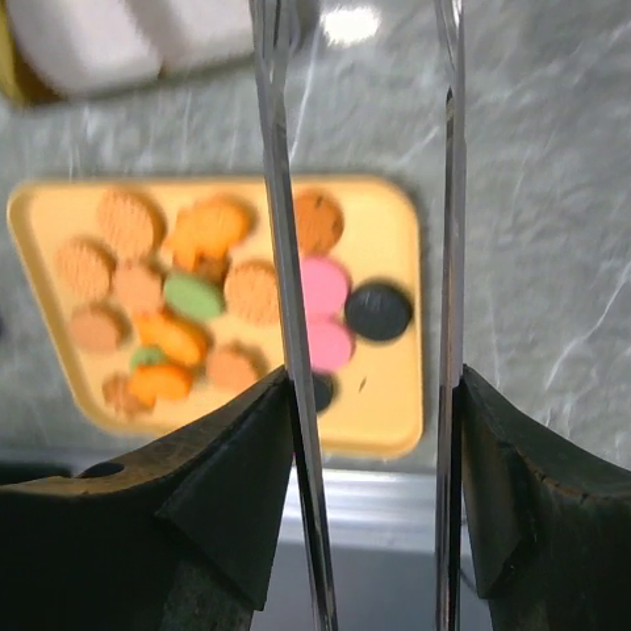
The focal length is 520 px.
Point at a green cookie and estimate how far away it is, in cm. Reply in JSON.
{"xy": [195, 299], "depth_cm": 37.9}
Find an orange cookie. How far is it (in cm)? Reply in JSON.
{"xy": [84, 266], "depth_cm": 38.6}
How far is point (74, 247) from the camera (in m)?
0.379
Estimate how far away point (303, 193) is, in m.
0.337
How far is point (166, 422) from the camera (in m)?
0.455
